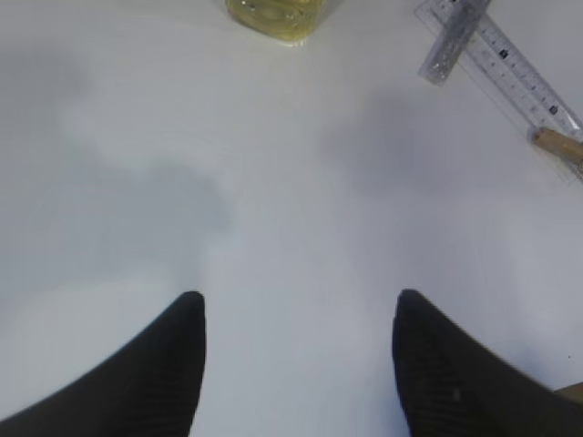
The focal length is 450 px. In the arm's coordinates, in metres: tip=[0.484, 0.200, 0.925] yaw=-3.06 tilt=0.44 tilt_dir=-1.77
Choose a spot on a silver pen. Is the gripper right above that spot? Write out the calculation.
Silver pen: at (454, 41)
Going straight down, the gripper lands at: (262, 266)
Error right in the picture ~ 0.131 m
Error up in the picture ~ 0.154 m
Picture right, in the arm's axes = (cos(yaw), sin(yaw)) = (cos(-3.06), sin(-3.06)) = (-0.997, -0.082)
Picture up, in the arm's axes = (-sin(yaw), cos(yaw)) = (0.082, -0.997)
Move = error right * picture right + error up * picture up = 0.131 * (-0.997, -0.082) + 0.154 * (0.082, -0.997) = (-0.118, -0.164) m
Target = tip + move = (0.484, 0.200) + (-0.118, -0.164) = (0.366, 0.036) m
Length of the move = sqrt((-0.118)**2 + (-0.164)**2) = 0.202 m
Lined up (within 0.02 m)? 0.202 >= 0.02, so no
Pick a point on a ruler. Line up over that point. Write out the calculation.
Ruler: at (515, 73)
Going straight down, the gripper lands at: (262, 266)
Error right in the picture ~ 0.175 m
Error up in the picture ~ 0.133 m
Picture right, in the arm's axes = (cos(yaw), sin(yaw)) = (cos(-3.06), sin(-3.06)) = (-0.997, -0.082)
Picture up, in the arm's axes = (-sin(yaw), cos(yaw)) = (0.082, -0.997)
Move = error right * picture right + error up * picture up = 0.175 * (-0.997, -0.082) + 0.133 * (0.082, -0.997) = (-0.164, -0.147) m
Target = tip + move = (0.484, 0.200) + (-0.164, -0.147) = (0.320, 0.053) m
Length of the move = sqrt((-0.164)**2 + (-0.147)**2) = 0.220 m
Already lined up (within 0.02 m)? 0.220 >= 0.02, so no
